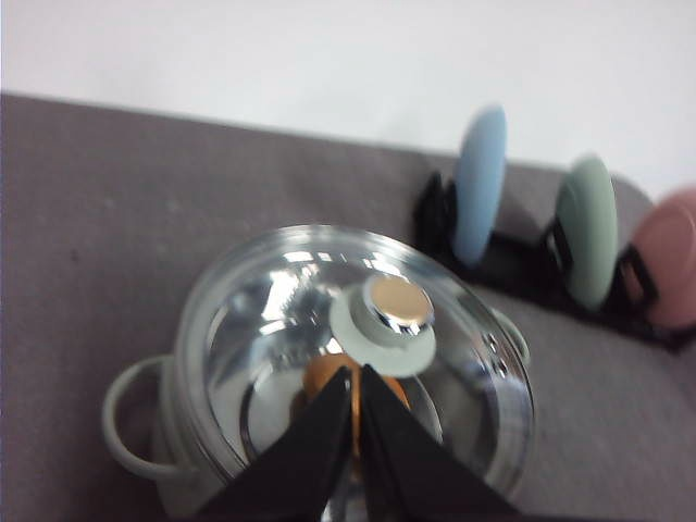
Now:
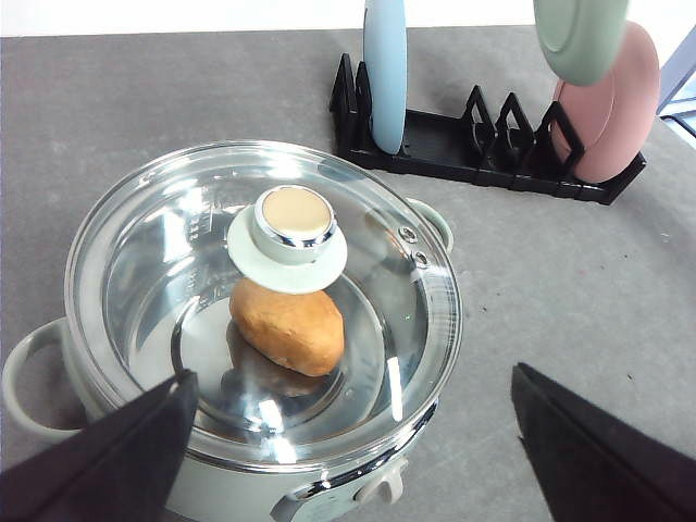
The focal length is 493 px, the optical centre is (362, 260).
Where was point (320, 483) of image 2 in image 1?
out of view
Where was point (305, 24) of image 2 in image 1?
[399, 139]
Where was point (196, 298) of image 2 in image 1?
[270, 362]
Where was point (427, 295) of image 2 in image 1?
[501, 406]
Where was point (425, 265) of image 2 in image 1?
[505, 376]
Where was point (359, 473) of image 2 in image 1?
out of view
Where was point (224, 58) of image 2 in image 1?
[326, 156]
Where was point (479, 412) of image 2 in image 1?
out of view
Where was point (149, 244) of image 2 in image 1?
[249, 304]
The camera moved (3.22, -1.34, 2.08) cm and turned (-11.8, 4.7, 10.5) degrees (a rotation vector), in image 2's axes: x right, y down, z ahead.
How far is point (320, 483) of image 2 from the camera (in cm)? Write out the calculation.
Match in image 1: out of view, so can't triangulate
Depth by eye ≈ 26.4 cm
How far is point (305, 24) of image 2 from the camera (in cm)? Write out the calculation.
Match in image 1: (399, 139)
Lens distortion: small
With the camera's turn undone = (399, 139) rotated by (11.8, -4.7, -10.5) degrees = (326, 23)
Parallax in x = 326 − 305 = 21 px
Pixels from centre = 326 − 362 = -36 px
Depth = (focal length × move right − pixels from centre × move ahead) / parallax = (493 × 3.22 − (-36) × 2.08) / 21 = (1587.46 − (-74.88)) / 21 = 1662.34 / 21 = 79.2 cm
